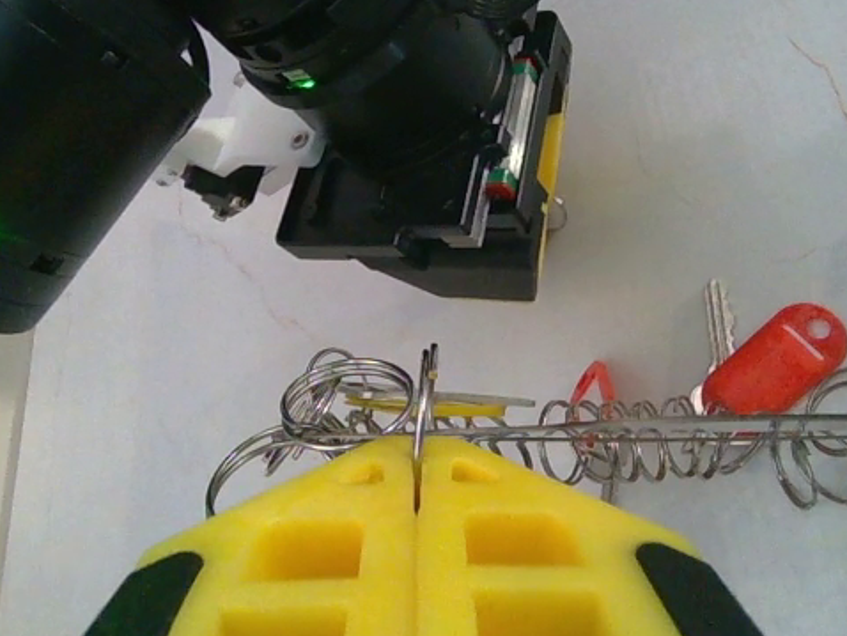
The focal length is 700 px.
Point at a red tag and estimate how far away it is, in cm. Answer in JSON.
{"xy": [801, 348], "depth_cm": 20.7}
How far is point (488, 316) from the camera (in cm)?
29.4
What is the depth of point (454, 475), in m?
0.081
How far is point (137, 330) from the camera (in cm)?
48.6
